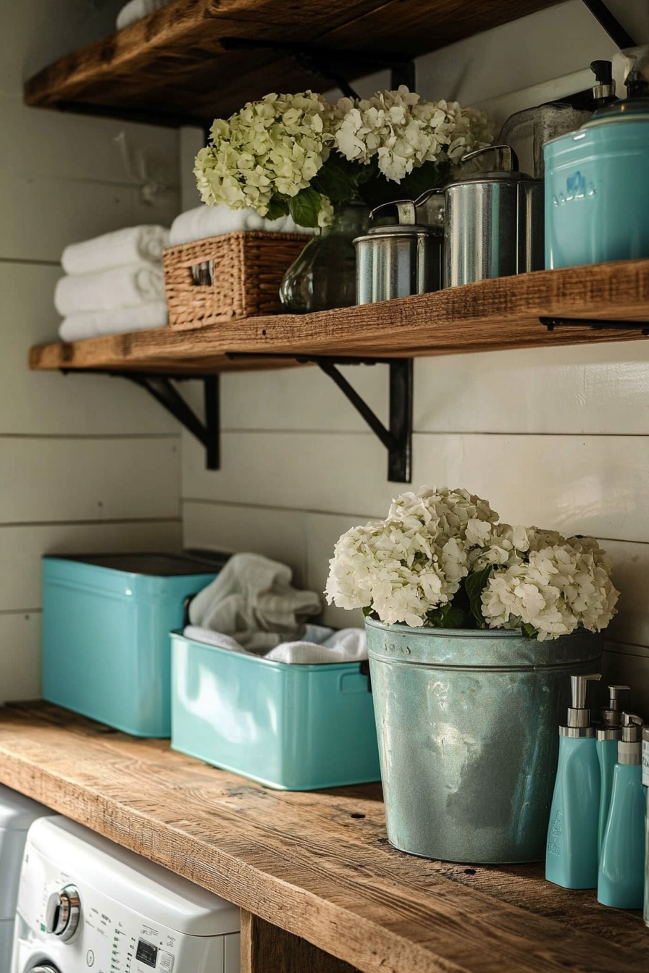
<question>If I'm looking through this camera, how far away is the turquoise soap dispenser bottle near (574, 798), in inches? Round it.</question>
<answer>about 72 inches</answer>
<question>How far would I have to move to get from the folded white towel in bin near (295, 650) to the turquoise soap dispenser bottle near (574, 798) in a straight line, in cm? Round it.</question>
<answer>about 45 centimetres</answer>
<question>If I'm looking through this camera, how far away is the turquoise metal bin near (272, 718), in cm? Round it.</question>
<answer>about 217 centimetres</answer>
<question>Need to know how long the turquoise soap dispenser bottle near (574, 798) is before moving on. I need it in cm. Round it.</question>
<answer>about 21 centimetres</answer>
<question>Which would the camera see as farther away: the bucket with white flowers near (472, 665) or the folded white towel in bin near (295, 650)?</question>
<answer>the folded white towel in bin</answer>
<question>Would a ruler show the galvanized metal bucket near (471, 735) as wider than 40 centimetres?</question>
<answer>no</answer>
